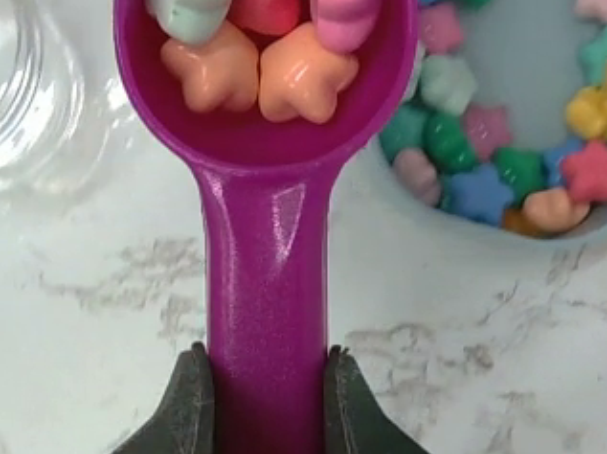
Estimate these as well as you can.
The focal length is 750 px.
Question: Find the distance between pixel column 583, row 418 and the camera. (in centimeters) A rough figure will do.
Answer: It's about 30 cm away.

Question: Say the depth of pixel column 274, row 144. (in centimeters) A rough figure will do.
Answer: That's 14 cm.

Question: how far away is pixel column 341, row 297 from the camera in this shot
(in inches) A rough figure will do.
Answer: Around 12 in.

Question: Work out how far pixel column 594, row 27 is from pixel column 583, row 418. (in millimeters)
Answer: My estimate is 155 mm.

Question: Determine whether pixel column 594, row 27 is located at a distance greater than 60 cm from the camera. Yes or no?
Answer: no

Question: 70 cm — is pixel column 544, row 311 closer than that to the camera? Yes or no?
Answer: yes

